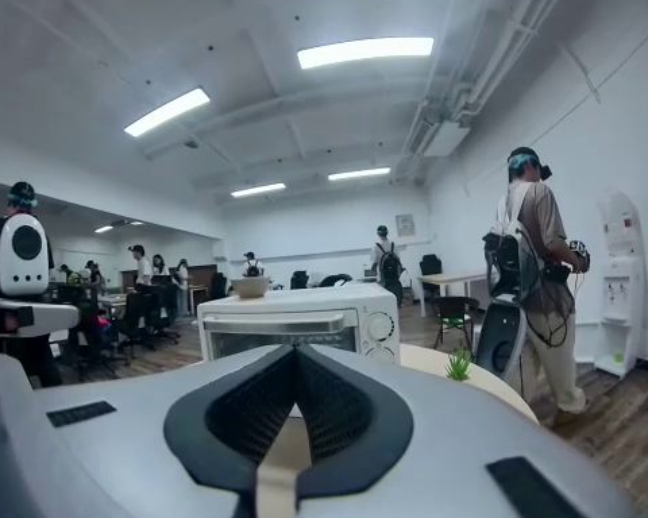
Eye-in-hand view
Query: How far does pixel (263, 193) lie from the point of view of this shot?
Result: around 4.96m
Query: How far back from the lens is pixel (359, 161)?
Result: around 4.05m
Query: How far does the camera sit from pixel (226, 211)?
Result: around 5.31m
